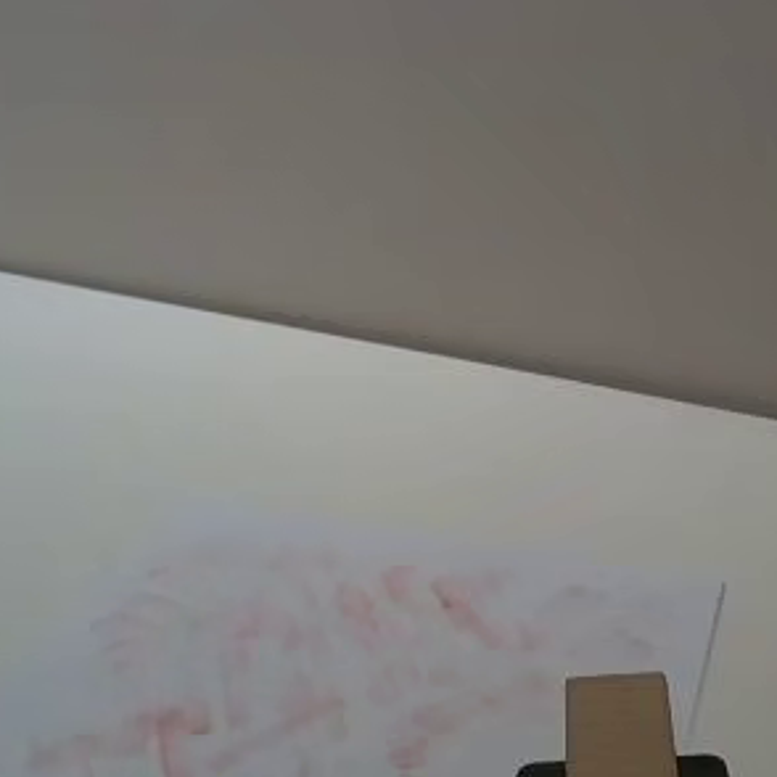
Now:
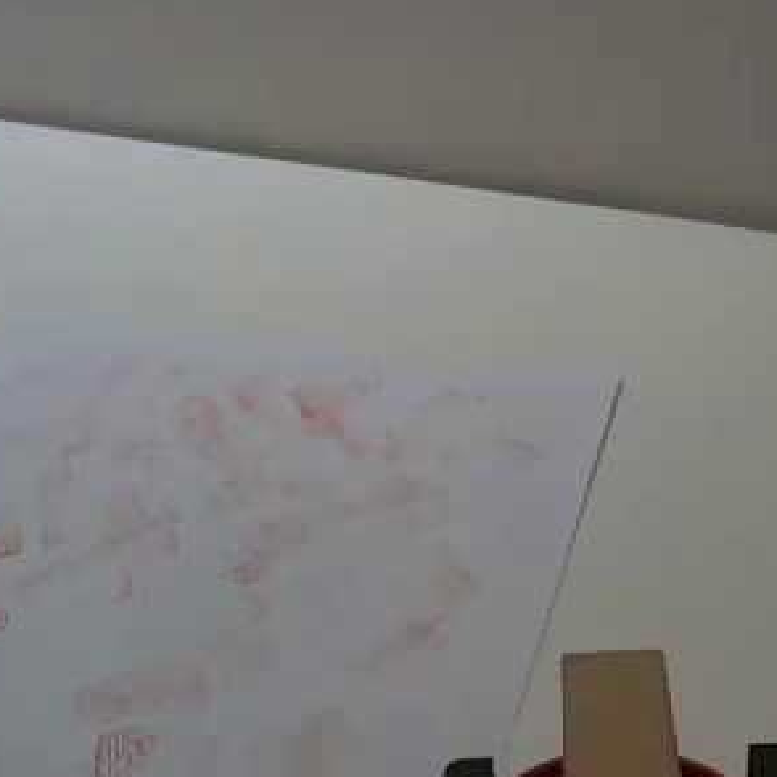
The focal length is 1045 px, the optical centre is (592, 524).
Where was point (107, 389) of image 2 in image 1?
[272, 575]
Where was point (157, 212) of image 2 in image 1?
[302, 400]
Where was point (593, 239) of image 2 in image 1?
[691, 438]
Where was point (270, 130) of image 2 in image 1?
[400, 324]
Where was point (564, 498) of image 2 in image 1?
[678, 695]
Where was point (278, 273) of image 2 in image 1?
[413, 464]
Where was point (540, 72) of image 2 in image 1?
[648, 290]
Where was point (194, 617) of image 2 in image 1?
out of view
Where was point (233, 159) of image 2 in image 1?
[366, 349]
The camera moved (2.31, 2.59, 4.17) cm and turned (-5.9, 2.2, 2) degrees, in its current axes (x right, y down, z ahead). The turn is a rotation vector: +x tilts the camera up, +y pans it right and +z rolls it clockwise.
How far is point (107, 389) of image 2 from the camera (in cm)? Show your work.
In image 1: (272, 575)
Lens distortion: small
Corrected for the turn = (272, 575) rotated by (5.9, -2.2, -2) degrees = (228, 479)
Shift in x = 228 - 107 = 121 px
Pixels from centre = 228 - 592 = -364 px
Depth = (focal length * move right - pixels from centre * move ahead) / shift = (1045 * 2.31 - (-364) * 4.17) / 121 = (2413.95 - (-1517.88)) / 121 = 3931.83 / 121 = 32.5 cm
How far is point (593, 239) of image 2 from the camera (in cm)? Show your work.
In image 1: (691, 438)
Lens distortion: small
Corrected for the turn = (691, 438) rotated by (5.9, -2.2, -2) degrees = (647, 326)
Shift in y = 326 - 239 = 87 px
Pixels from centre = 326 - 524 = -198 px
Depth = (focal length * move down - pixels from centre * move ahead) / shift = (1045 * 2.59 - (-198) * 4.17) / 87 = (2706.55 - (-825.66)) / 87 = 3532.21 / 87 = 40.6 cm
